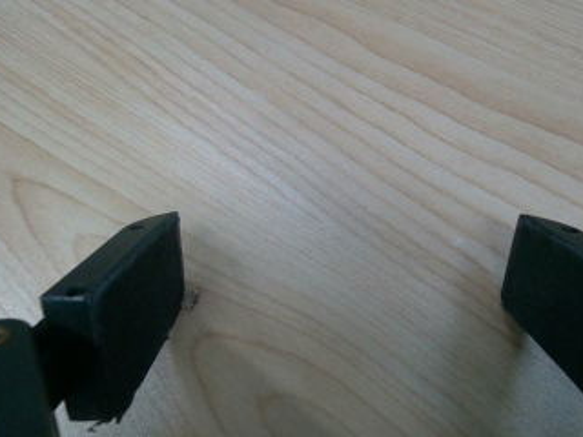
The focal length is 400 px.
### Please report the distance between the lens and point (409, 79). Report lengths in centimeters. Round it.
13

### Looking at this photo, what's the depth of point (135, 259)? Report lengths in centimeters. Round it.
7

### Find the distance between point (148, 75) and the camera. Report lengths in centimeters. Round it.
14

